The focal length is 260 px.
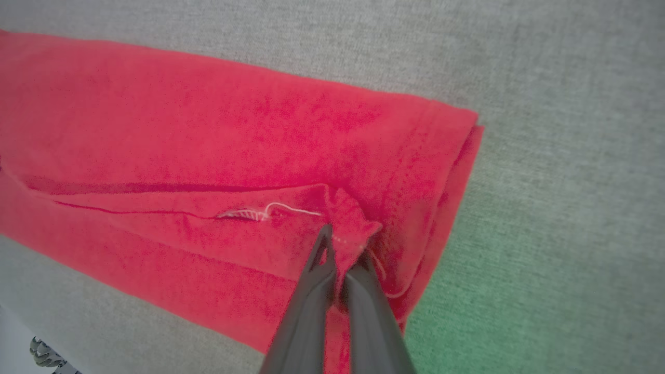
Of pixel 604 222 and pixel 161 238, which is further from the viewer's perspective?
pixel 161 238

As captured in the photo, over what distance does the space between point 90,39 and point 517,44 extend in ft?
0.81

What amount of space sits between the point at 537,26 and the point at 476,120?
0.05 meters

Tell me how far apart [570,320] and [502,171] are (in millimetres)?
59

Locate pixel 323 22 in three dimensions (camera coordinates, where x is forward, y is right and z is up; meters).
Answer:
(0.122, -0.004, 0.078)

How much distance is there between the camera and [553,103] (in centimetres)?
9.8

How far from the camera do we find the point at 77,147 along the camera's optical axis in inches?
5.60

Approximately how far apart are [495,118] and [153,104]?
0.16 meters

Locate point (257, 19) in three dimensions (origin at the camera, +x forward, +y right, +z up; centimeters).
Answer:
(13.0, -3.8, 8.5)

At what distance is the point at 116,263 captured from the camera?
5.36 inches

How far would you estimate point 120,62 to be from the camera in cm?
13.7

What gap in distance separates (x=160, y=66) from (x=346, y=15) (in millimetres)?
98

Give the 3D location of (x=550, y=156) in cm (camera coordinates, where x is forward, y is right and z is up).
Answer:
(9.6, 8.4, 1.1)

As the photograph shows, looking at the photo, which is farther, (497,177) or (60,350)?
(60,350)

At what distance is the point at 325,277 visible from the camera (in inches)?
2.82

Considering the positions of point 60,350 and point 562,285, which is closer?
point 562,285

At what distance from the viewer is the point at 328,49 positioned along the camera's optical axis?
0.12 meters

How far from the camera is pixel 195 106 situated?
4.86 inches

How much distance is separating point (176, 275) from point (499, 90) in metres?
0.17

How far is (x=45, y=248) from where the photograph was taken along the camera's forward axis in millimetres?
154

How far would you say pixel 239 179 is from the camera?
0.12 m
